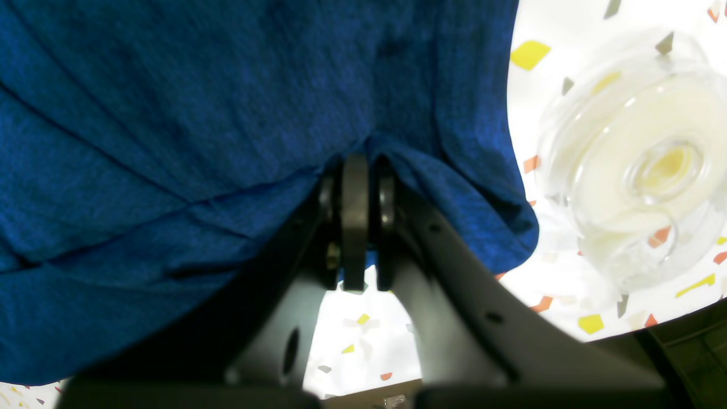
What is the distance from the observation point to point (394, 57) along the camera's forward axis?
0.11 m

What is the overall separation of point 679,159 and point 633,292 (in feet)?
0.28

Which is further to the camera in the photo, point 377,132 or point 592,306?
point 592,306

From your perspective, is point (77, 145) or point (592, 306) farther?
point (592, 306)

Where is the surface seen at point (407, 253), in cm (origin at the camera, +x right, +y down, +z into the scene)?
(1.1, 1.3, 8.2)

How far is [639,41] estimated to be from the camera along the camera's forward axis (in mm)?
109

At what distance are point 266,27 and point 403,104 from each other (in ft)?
0.18

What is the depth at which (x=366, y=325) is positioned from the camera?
0.599ft

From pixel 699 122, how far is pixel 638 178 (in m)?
0.03

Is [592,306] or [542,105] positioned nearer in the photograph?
[542,105]

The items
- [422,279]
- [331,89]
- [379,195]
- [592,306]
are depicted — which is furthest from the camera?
[592,306]

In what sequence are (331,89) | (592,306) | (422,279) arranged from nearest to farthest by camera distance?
(422,279) → (331,89) → (592,306)

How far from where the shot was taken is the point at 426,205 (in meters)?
0.09

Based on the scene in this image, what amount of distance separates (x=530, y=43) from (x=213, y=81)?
11.4cm

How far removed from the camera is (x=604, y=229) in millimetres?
134

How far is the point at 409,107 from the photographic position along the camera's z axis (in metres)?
0.11

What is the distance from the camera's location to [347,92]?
0.12 m

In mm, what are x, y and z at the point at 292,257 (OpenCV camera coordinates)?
(-17, 13, 74)

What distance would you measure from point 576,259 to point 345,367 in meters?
0.15

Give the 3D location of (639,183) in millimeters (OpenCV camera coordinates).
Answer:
(111, -8, 124)

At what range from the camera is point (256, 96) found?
0.12m

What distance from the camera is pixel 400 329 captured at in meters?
0.18

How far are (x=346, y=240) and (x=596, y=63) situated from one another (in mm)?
111
